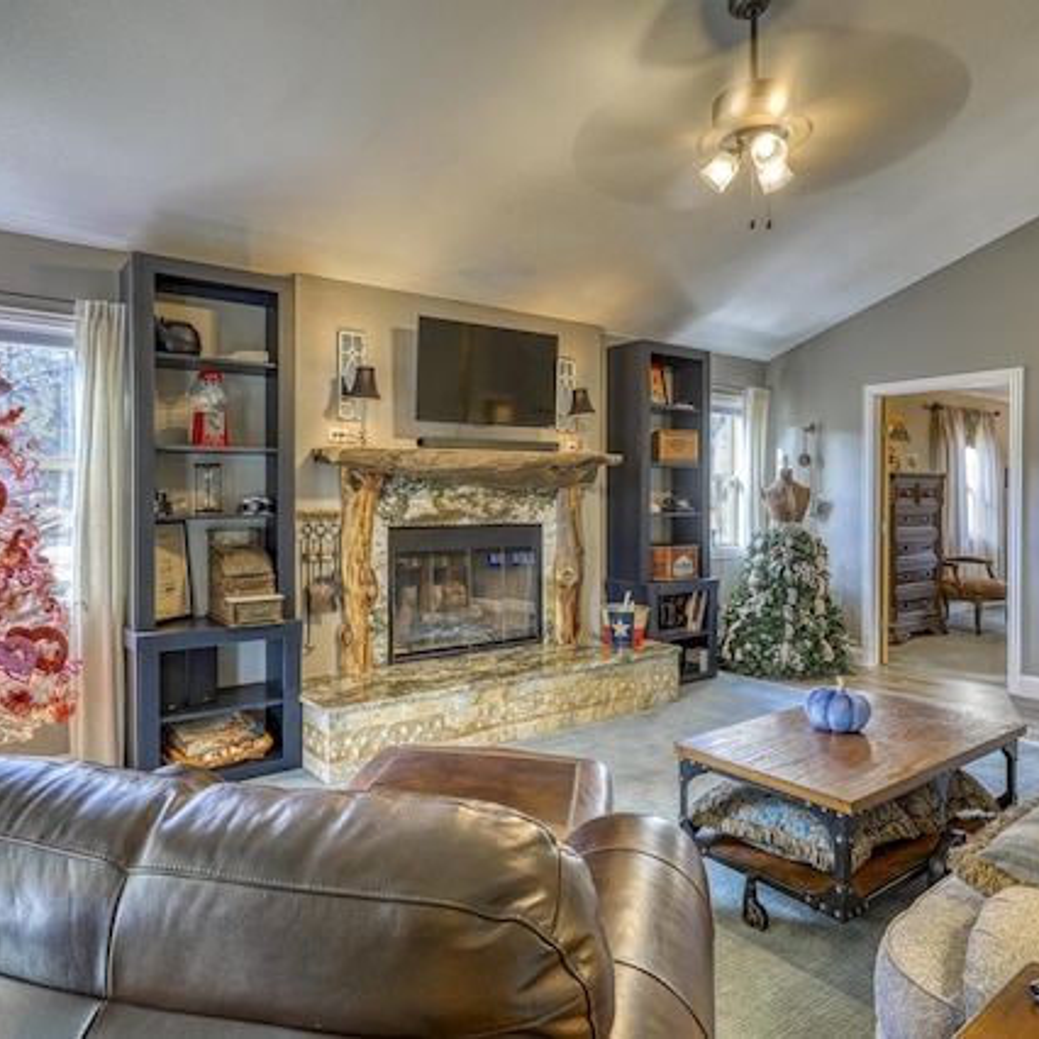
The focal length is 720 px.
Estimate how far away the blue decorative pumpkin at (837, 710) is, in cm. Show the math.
Opposite edges: (804, 710), (871, 710)
Physical size ≈ 23.7 cm
Size in the image = 871 - 804 = 67 px
Distance = focal length · physical size / size in the image = 720 · 23.7 / 67 = 254.7 cm
